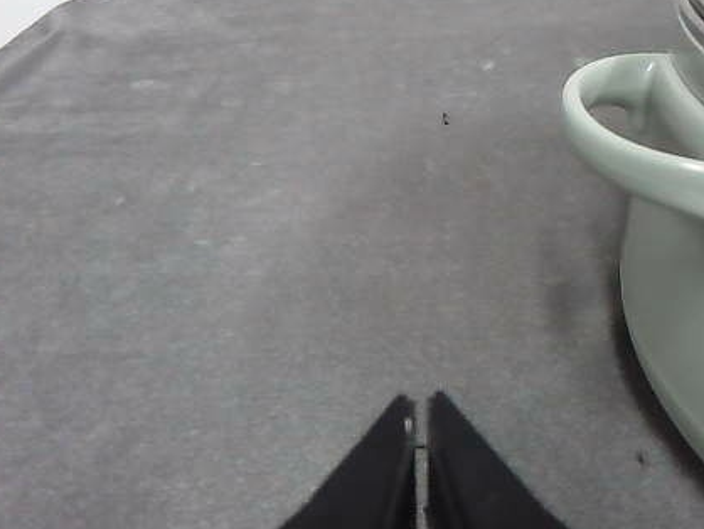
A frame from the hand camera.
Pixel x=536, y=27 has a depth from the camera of 58.9 centimetres.
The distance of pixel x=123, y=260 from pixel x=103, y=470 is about 12.6 centimetres.
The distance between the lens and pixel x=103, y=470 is 27.7 centimetres.
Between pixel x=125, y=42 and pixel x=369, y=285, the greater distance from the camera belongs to pixel x=125, y=42.
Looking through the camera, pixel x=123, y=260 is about 37.8 centimetres away.
